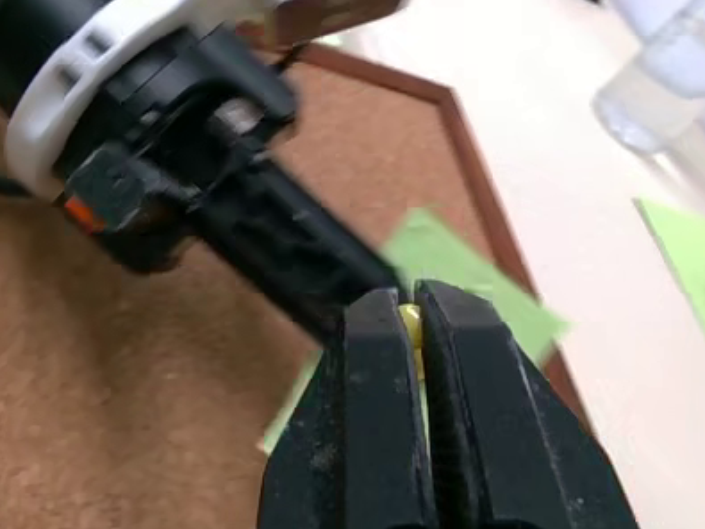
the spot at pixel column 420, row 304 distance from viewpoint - 4 inches.
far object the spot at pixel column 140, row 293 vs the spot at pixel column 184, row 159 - The spot at pixel column 140, row 293.
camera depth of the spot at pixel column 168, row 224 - 7 inches.
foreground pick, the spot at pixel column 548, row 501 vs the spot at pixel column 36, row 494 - The spot at pixel column 548, row 501.
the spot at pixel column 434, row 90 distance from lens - 16 inches.
